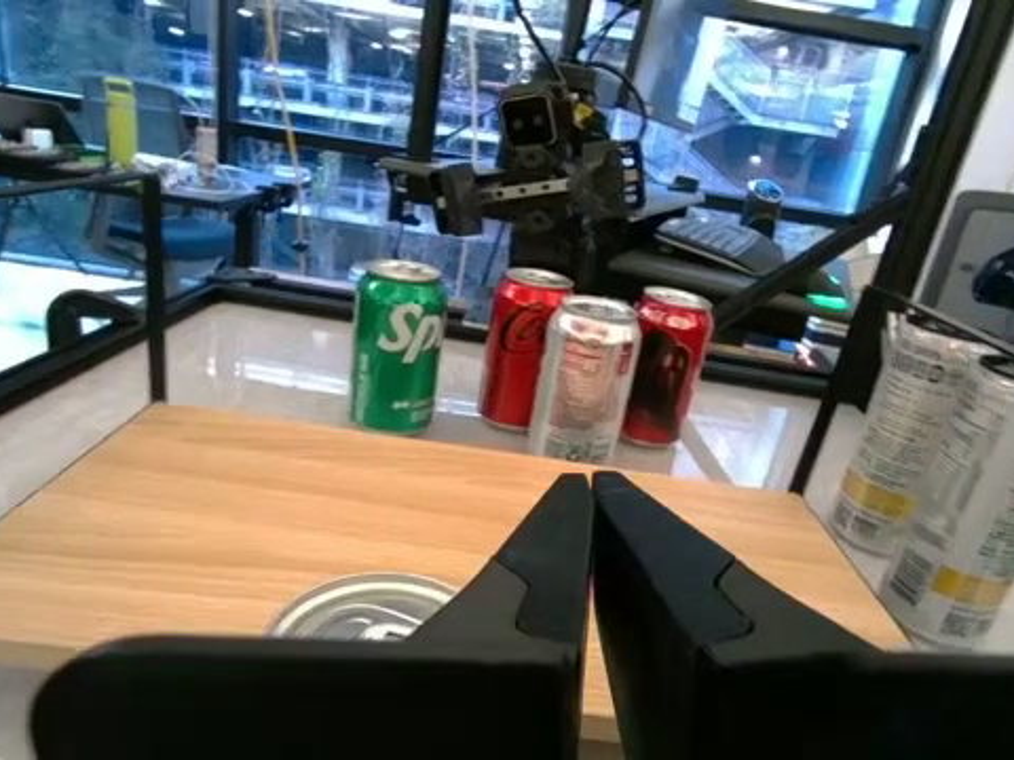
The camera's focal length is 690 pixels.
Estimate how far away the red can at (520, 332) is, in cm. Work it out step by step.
Physical size ≈ 13.2 cm
Edge pixels: (491, 424), (540, 271)
Size in the image = √((540 - 491)² + (424 - 271)²) = 161 px
Depth = focal length · physical size / size in the image = 690 · 13.2 / 161 = 56.6 cm
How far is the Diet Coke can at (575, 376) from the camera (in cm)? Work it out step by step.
Physical size ≈ 6.1 cm
Edge pixels: (542, 371), (627, 386)
Size in the image = √((627 - 542)² + (386 - 371)²) = 86 px
Depth = focal length · physical size / size in the image = 690 · 6.1 / 86 = 48.9 cm
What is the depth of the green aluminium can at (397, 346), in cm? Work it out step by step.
Physical size ≈ 6.0 cm
Edge pixels: (356, 343), (441, 350)
Size in the image = √((441 - 356)² + (350 - 343)²) = 85 px
Depth = focal length · physical size / size in the image = 690 · 6.0 / 85 = 48.7 cm
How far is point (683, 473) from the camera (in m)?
0.55
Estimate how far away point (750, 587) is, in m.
0.07
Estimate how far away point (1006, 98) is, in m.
2.66
